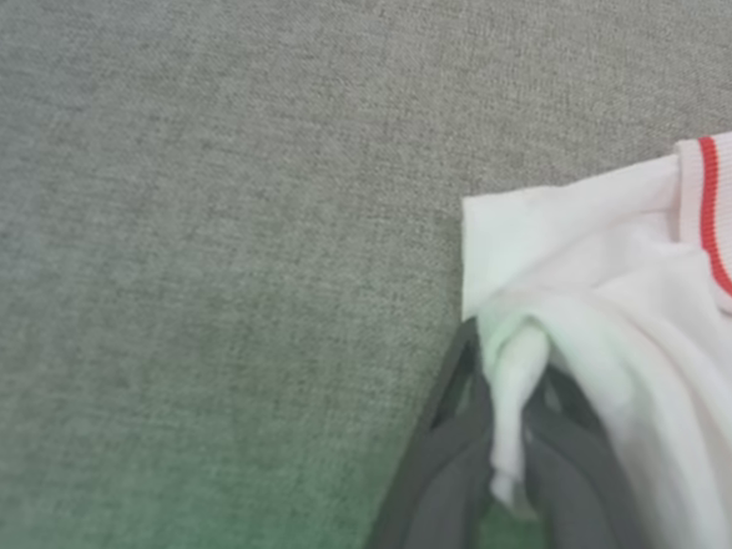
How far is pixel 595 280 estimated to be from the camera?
0.104m

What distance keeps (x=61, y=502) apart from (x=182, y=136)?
0.210ft

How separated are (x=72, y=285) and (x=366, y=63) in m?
0.070

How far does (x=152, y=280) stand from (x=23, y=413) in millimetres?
26

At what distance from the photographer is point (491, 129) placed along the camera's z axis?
127 mm

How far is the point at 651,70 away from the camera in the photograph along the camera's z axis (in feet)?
0.452

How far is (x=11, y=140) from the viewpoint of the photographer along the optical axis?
0.123m

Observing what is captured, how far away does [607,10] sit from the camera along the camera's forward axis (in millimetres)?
150

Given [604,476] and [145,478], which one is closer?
[604,476]

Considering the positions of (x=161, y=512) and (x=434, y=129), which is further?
(x=434, y=129)

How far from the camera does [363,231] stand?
115 mm

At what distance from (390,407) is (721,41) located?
13.2 cm

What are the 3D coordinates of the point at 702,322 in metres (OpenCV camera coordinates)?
(0.059, 0.009, 0.099)

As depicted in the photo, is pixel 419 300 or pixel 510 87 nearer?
pixel 419 300

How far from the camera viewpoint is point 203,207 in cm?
11.7

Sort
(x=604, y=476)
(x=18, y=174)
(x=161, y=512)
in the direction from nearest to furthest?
(x=604, y=476), (x=161, y=512), (x=18, y=174)

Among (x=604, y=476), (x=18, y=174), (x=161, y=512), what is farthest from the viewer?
(x=18, y=174)

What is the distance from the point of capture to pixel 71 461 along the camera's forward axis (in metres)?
0.099

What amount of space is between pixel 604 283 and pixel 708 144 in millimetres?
44

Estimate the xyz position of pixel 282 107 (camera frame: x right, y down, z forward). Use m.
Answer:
(-0.016, -0.034, 0.128)

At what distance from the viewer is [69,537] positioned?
3.76 inches

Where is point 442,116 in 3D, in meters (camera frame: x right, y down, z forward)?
(0.016, -0.034, 0.129)
